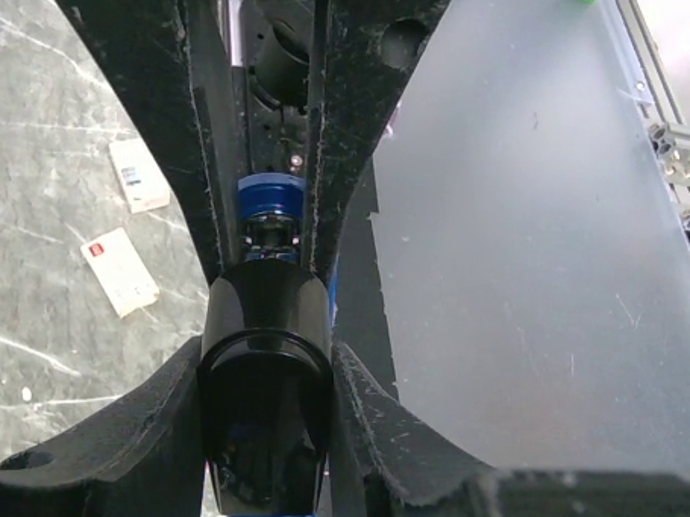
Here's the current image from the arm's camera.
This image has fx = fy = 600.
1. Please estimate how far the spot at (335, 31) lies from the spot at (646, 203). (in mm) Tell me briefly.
approx 666mm
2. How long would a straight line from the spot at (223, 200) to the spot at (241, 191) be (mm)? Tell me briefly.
About 36mm.
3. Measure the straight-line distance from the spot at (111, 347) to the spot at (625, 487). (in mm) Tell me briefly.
Around 382mm.
